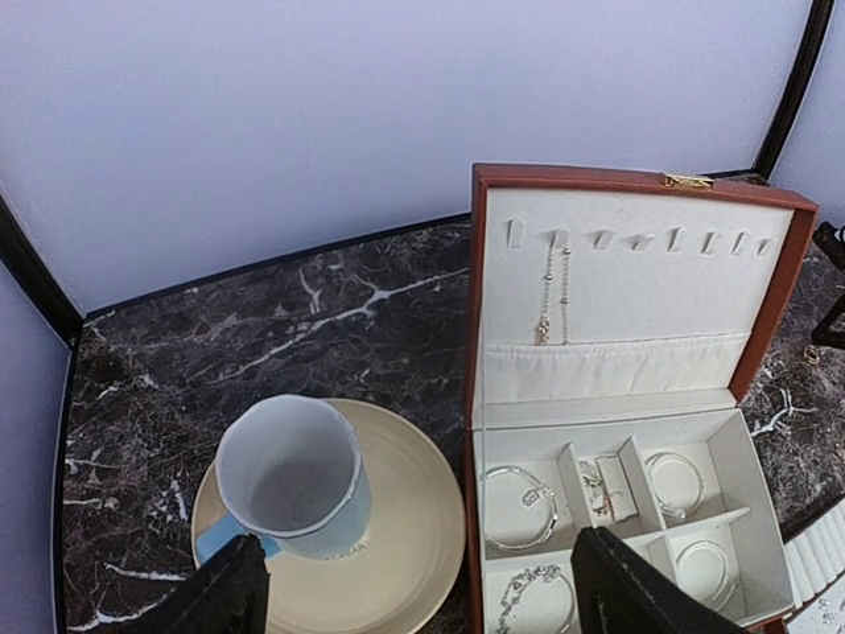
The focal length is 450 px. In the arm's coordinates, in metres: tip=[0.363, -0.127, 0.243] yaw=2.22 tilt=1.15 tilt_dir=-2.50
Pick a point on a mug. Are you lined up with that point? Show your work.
Mug: at (288, 462)
Spot straight below the gripper: (420, 618)
Gap right in the image: about -0.086 m
Gap up in the image: about 0.095 m
Image right, in the arm's axes = (cos(yaw), sin(yaw)) = (cos(2.22), sin(2.22)) = (-0.605, 0.797)
Image up, in the arm's axes = (-sin(yaw), cos(yaw)) = (-0.797, -0.605)
Move = gap right * image right + gap up * image up = -0.086 * (-0.605, 0.797) + 0.095 * (-0.797, -0.605) = (-0.024, -0.126) m
New position = tip + move = (0.363, -0.127) + (-0.024, -0.126) = (0.339, -0.253) m
Distance to move = sqrt((-0.024)^2 + (-0.126)^2) = 0.128 m
Lined up (within 0.02 m)? 0.128 >= 0.02, so no
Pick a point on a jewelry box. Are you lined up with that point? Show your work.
Jewelry box: at (629, 291)
Spot straight below the gripper: (420, 618)
Gap right in the image: about 0.133 m
Gap up in the image: about 0.163 m
Image right, in the arm's axes = (cos(yaw), sin(yaw)) = (cos(2.22), sin(2.22)) = (-0.605, 0.797)
Image up, in the arm's axes = (-sin(yaw), cos(yaw)) = (-0.797, -0.605)
Move = gap right * image right + gap up * image up = 0.133 * (-0.605, 0.797) + 0.163 * (-0.797, -0.605) = (-0.210, 0.007) m
New position = tip + move = (0.363, -0.127) + (-0.210, 0.007) = (0.153, -0.120) m
Distance to move = sqrt((-0.210)^2 + 0.007^2) = 0.210 m
Lined up (within 0.02 m)? 0.210 >= 0.02, so no
